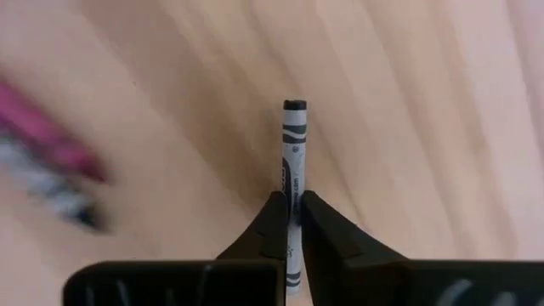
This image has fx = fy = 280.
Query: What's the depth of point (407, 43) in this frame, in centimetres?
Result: 10.9 cm.
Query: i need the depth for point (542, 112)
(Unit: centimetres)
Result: 12.4 cm.
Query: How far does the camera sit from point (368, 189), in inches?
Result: 4.8 in.
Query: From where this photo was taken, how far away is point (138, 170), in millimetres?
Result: 107 mm.
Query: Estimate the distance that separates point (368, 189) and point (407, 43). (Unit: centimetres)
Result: 6.2 cm.
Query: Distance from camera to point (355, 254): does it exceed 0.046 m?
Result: Yes.
